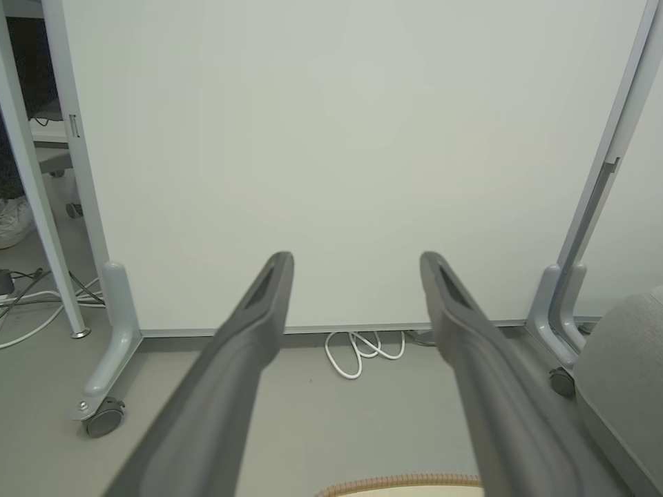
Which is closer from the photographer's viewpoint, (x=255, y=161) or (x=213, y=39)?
(x=213, y=39)

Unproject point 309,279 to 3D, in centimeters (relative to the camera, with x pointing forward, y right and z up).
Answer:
(72.8, -4.5, -6.5)

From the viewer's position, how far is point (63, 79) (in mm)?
540

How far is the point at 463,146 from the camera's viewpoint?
619 mm

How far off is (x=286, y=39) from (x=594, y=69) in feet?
1.850

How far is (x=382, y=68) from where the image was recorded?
554 mm

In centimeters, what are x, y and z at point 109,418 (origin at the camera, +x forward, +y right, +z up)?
(62.7, -38.8, -29.9)

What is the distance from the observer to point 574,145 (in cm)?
62.9

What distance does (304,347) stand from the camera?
84.2 cm

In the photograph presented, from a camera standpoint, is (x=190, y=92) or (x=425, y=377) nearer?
(x=190, y=92)

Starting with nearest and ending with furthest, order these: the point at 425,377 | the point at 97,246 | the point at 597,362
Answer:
the point at 597,362 → the point at 97,246 → the point at 425,377

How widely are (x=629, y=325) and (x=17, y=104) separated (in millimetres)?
1163

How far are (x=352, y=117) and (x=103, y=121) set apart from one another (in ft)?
1.340

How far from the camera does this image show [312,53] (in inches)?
21.28

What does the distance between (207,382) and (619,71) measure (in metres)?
0.842

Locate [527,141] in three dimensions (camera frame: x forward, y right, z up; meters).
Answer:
(0.620, 0.383, 0.211)

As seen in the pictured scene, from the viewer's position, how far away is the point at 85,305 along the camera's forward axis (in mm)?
959

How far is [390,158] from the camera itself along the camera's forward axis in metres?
0.622

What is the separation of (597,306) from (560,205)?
1.205ft

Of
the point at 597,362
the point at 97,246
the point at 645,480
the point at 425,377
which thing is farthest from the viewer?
the point at 425,377

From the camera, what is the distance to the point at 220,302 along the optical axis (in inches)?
29.11

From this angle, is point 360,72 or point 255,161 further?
point 255,161

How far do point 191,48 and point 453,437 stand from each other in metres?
0.815
